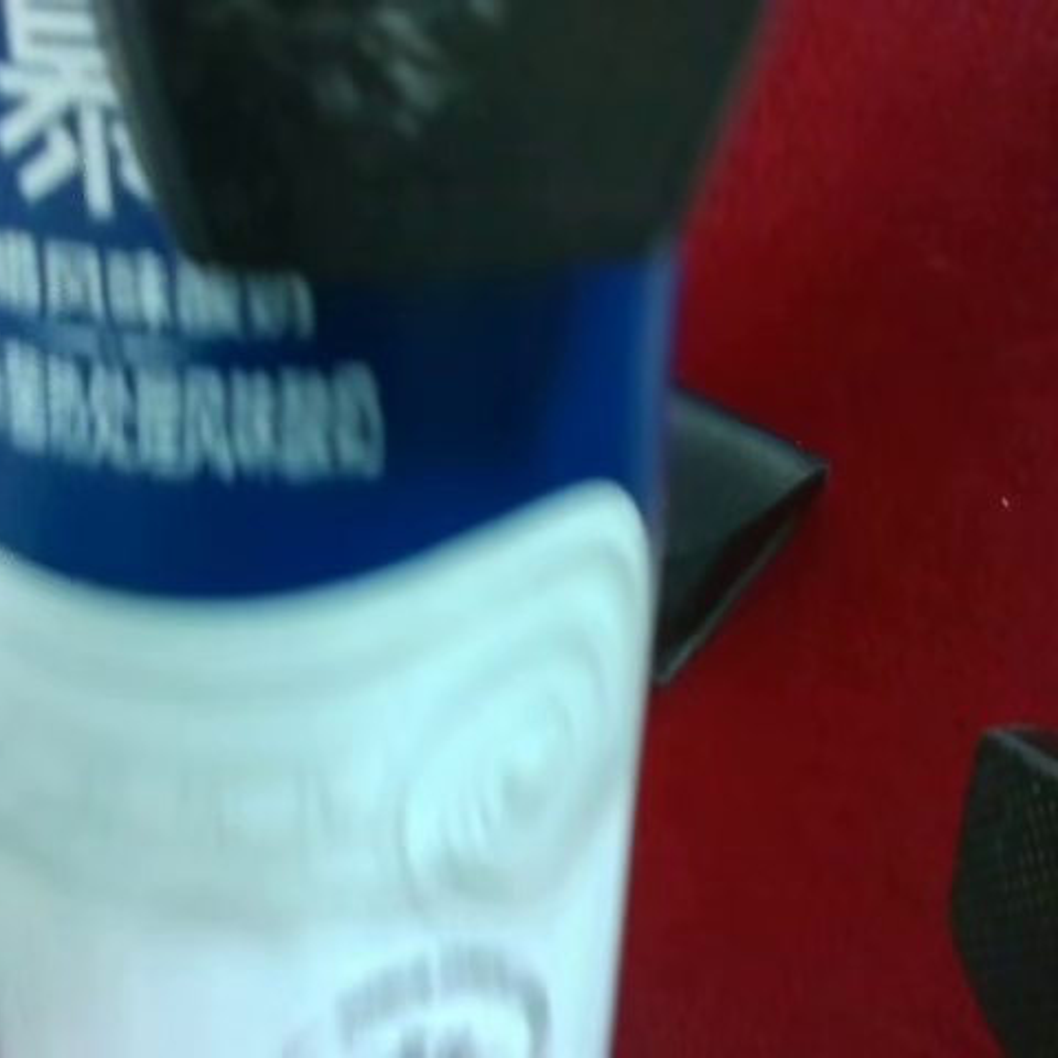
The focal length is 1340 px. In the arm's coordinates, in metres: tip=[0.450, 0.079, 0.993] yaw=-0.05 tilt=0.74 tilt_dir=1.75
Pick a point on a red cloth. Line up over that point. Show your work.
Red cloth: at (873, 285)
Spot straight below the gripper: (578, 908)
Error right in the picture ≈ 0.095 m
Error up in the picture ≈ 0.165 m
Picture right, in the arm's axes = (cos(yaw), sin(yaw)) = (cos(-0.05), sin(-0.05)) = (0.999, -0.050)
Picture up, in the arm's axes = (-sin(yaw), cos(yaw)) = (0.050, 0.999)
Move = error right × picture right + error up × picture up = 0.095 × (0.999, -0.050) + 0.165 × (0.050, 0.999) = (0.103, 0.160) m
Goal = tip + move = (0.450, 0.079) + (0.103, 0.160) = (0.553, 0.239) m
Distance to move = √(0.103² + 0.160²) = 0.190 m
Already lined up (within 0.02 m)? 0.190 ≥ 0.02, so no
